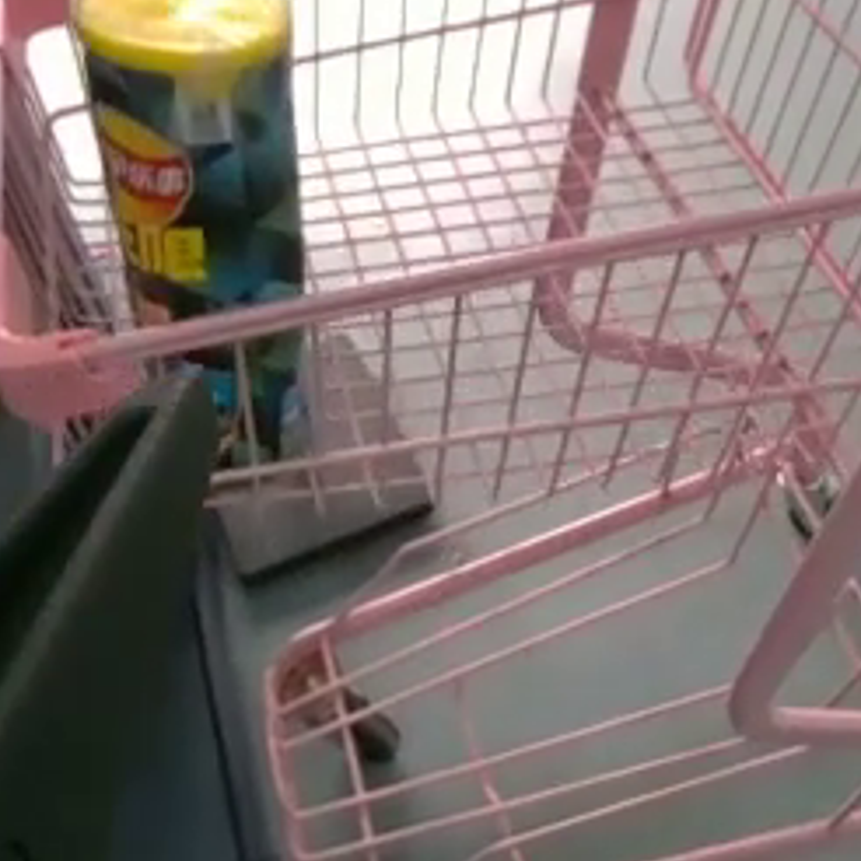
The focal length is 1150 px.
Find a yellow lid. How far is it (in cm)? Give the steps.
Position in the image: (173, 12)
Endpoints: (71, 14), (288, 14)
Size in the image = 288 − 71 = 217 px
True size ≈ 6.6 cm
Depth = focal length × true size / size in the image = 1150 × 6.6 / 217 = 35.0 cm
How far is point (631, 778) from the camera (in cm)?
105.5
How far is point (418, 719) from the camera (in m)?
1.09
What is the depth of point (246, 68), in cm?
36.2
